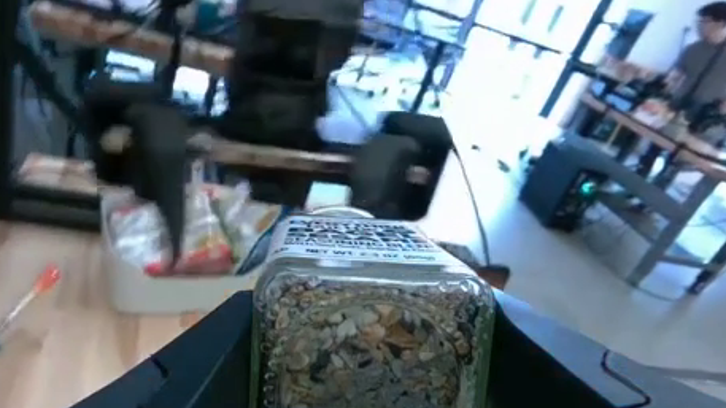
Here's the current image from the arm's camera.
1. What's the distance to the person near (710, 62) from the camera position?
3.568 meters
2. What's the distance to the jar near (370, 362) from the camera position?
0.089 meters
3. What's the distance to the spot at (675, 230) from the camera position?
3.144 meters
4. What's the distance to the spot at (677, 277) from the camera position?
3.574 meters
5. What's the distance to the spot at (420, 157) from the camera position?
0.277 meters
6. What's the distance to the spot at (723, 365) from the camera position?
2.774 meters
